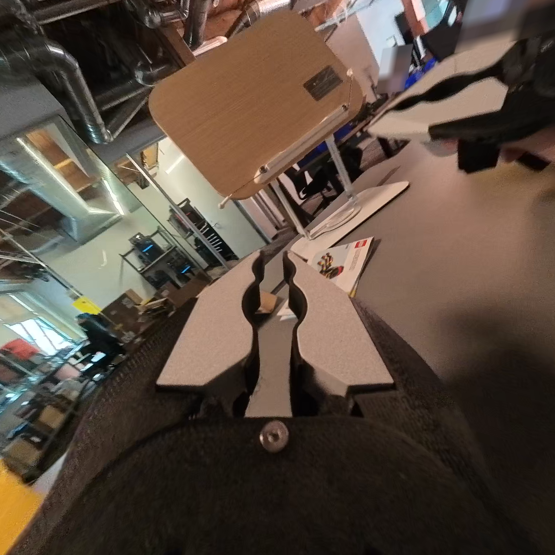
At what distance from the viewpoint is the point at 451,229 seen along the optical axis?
0.785 ft

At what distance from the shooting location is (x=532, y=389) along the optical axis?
10.9 centimetres

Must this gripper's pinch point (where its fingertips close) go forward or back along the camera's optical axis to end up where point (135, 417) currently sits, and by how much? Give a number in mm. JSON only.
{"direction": "back", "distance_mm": 95}

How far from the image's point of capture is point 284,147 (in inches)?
15.95

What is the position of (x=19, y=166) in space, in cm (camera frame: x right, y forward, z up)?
(-310.9, 280.6, 134.3)

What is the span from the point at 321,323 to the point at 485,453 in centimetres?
9.9

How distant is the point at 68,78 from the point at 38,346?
492.4cm

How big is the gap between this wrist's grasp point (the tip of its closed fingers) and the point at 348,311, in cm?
7.4

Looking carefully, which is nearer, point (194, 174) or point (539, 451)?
point (539, 451)

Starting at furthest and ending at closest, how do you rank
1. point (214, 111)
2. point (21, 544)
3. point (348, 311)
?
point (214, 111), point (348, 311), point (21, 544)

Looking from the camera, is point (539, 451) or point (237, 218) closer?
point (539, 451)

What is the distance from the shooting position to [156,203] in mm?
4815

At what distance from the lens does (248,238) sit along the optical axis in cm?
463.0

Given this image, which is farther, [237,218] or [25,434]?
[237,218]

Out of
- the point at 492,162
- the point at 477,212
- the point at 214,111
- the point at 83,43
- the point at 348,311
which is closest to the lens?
the point at 348,311

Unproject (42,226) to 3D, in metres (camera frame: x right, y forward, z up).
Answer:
(-4.945, 4.902, 1.080)

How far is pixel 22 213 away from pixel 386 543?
6263 mm

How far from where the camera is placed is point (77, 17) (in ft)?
7.50

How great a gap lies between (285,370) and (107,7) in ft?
12.92

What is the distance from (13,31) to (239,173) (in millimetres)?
3001

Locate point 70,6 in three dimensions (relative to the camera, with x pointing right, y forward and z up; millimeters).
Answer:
(-1680, 1891, 2201)

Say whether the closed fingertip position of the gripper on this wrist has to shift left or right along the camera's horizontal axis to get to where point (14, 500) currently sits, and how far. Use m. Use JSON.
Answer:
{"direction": "left", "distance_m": 0.207}

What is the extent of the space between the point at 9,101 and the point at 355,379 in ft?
10.49

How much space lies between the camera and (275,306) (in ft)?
1.16

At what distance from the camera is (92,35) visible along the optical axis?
2.47 meters

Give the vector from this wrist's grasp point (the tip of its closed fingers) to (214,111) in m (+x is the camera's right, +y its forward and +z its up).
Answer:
(-0.107, 0.240, 0.264)

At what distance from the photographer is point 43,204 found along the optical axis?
14.120ft
